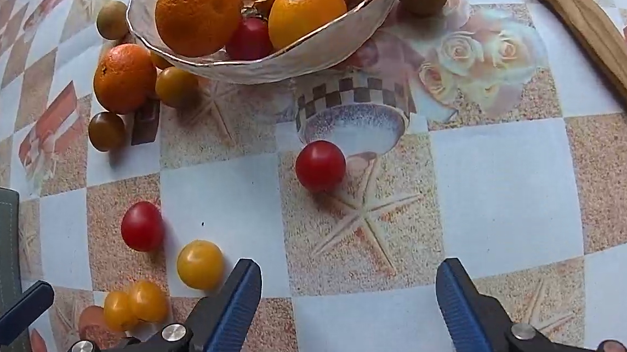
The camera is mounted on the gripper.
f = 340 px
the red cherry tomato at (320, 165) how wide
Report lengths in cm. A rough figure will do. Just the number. 2
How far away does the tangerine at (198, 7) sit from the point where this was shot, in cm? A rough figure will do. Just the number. 10
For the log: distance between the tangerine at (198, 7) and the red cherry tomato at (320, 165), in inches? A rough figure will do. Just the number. 3
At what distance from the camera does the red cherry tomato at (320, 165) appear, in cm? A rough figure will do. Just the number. 13
